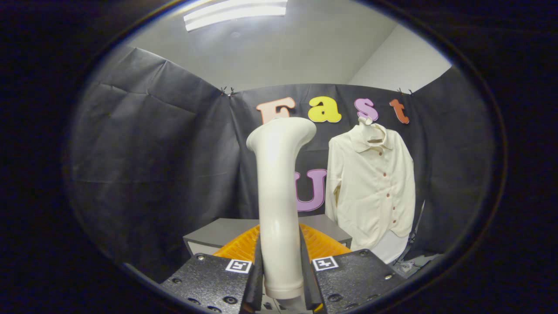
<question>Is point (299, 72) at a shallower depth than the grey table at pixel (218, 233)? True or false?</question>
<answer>False</answer>
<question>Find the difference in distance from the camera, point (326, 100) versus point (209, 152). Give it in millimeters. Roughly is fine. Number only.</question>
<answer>246</answer>
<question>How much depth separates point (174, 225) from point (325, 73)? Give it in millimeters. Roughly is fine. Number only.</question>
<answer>1575</answer>
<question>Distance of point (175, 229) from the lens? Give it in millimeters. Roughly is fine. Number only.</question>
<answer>394</answer>
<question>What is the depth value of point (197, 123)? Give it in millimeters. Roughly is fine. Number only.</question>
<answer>605</answer>
